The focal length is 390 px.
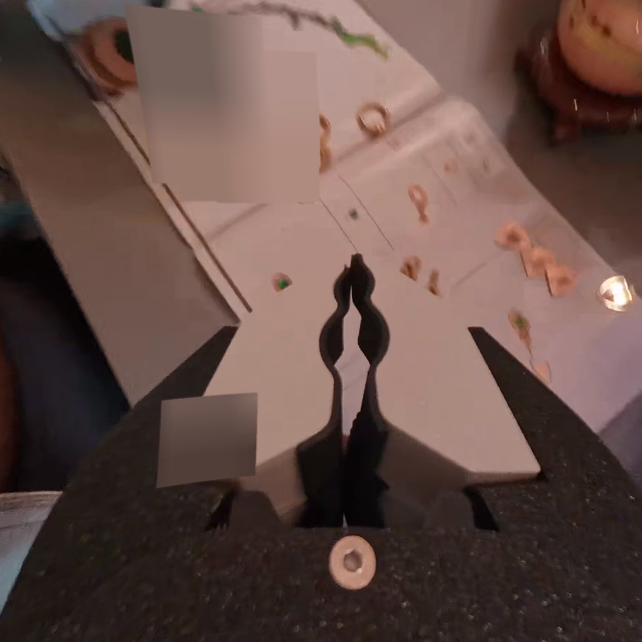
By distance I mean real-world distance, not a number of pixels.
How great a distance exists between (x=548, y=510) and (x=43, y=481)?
262 millimetres

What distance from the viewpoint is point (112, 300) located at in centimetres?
21.2

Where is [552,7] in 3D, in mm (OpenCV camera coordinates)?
(161, -217, 239)

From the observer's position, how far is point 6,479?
21.5 cm

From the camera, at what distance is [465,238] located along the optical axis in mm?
208

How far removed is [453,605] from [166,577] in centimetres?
3.5

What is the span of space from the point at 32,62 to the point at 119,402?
0.220 meters

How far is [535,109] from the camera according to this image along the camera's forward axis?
0.223 meters

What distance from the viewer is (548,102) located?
22.3 centimetres

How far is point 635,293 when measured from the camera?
0.195 meters

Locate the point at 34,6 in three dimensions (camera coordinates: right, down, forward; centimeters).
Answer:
(-18.5, -20.6, 25.8)

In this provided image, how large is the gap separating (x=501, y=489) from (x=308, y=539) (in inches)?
1.23

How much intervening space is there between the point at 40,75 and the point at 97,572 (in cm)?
30.0

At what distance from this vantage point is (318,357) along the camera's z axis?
87 millimetres

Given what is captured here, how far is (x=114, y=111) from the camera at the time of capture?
237 millimetres

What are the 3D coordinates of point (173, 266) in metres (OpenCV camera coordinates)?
(-0.077, -0.030, 0.214)

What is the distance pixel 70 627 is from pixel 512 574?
0.171ft

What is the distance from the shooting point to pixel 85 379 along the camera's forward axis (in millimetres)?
259
